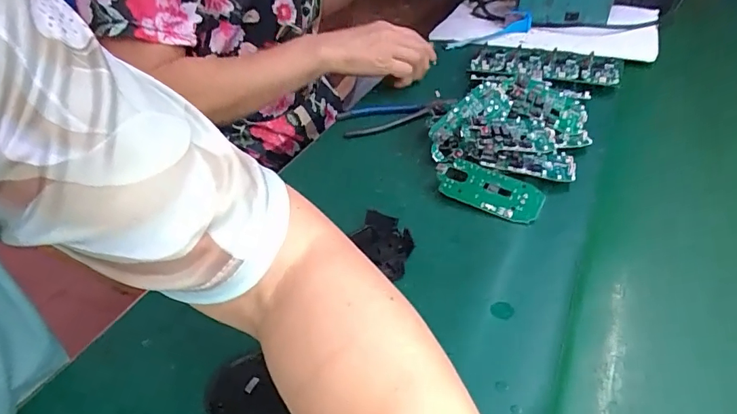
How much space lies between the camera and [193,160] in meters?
0.197

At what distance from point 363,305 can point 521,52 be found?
1.879ft

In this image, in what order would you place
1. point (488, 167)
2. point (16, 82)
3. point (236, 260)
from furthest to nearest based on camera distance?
point (488, 167) → point (236, 260) → point (16, 82)

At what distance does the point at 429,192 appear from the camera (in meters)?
0.452

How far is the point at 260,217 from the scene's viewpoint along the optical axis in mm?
215

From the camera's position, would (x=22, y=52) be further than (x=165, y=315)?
No

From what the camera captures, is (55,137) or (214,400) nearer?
(55,137)

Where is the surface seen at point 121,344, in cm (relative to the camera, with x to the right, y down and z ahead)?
(-17.2, 9.5, 33.3)

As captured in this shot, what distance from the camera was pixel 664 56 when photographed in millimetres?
702

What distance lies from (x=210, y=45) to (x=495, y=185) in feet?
1.303

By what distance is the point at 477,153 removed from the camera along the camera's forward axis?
0.464 metres

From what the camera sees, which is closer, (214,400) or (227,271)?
(227,271)

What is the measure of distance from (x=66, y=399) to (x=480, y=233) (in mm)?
324

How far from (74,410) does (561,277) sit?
0.349 meters

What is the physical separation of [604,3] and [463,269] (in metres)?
0.562

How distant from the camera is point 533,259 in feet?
1.254

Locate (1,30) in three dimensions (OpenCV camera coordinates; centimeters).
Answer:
(-12.3, -5.9, 16.1)

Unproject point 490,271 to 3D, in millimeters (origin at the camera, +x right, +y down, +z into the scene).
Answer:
(96, 50, 377)

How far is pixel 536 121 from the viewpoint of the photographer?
0.496m

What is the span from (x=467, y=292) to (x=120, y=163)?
26.4 cm

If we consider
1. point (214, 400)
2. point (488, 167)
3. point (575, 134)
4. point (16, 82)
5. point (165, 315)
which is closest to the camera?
point (16, 82)

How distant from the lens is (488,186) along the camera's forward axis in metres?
0.439

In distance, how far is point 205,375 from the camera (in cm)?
31.2
